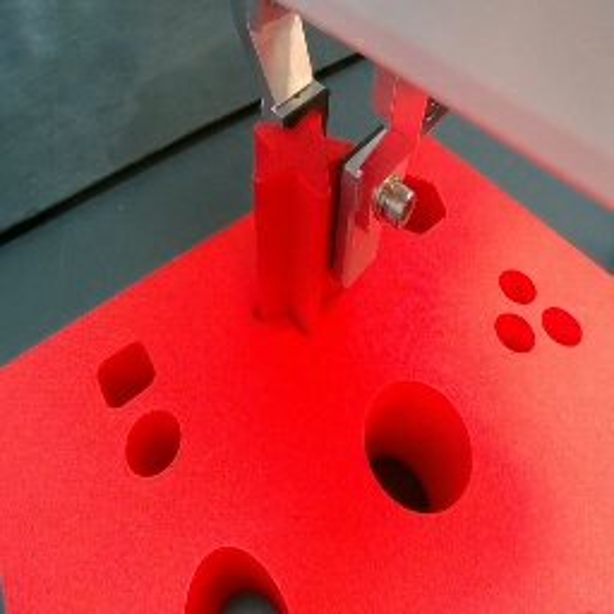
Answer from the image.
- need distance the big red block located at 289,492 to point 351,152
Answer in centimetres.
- around 8.3 cm
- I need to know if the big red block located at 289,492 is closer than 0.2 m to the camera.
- yep
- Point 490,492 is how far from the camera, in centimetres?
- around 11.8 cm
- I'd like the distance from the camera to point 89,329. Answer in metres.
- around 0.150 m
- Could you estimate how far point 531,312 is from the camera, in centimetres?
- around 15.4 cm
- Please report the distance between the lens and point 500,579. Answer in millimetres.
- around 106 mm
